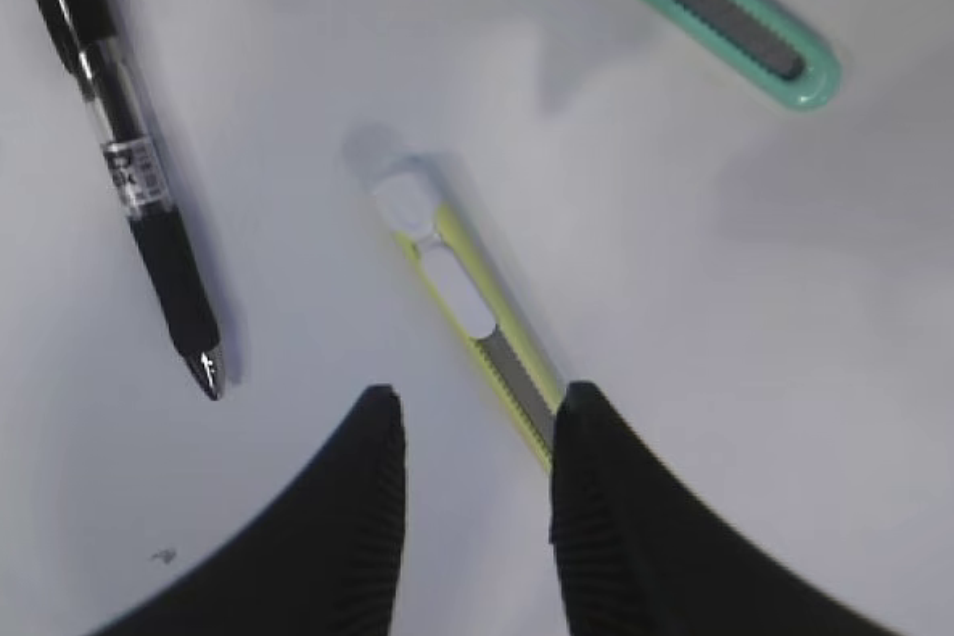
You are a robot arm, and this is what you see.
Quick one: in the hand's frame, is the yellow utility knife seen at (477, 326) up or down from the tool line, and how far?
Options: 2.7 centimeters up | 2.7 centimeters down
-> 2.7 centimeters down
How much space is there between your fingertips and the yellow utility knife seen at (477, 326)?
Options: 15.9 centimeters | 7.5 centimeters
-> 7.5 centimeters
